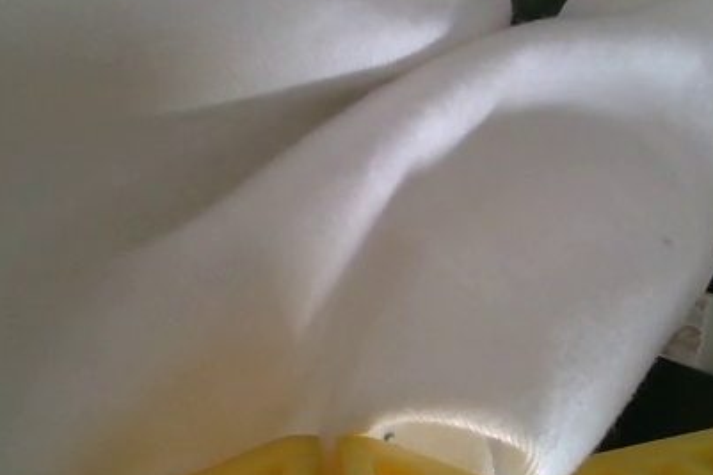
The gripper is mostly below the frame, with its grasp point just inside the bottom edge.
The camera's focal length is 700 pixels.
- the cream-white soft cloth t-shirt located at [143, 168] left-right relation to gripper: Left.
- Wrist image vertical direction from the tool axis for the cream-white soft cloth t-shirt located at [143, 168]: Up.
